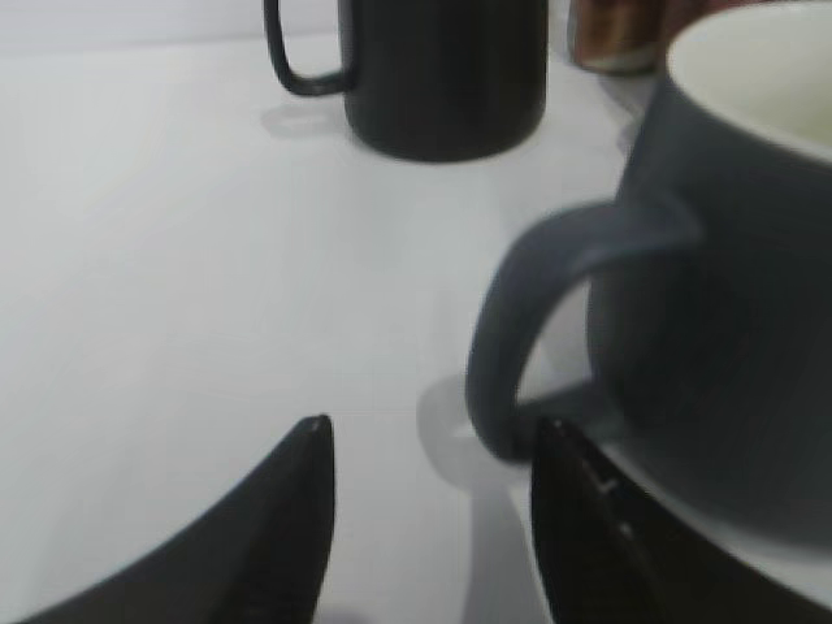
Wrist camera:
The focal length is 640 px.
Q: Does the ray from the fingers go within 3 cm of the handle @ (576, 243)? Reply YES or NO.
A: NO
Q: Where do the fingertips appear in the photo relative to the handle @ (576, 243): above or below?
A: below
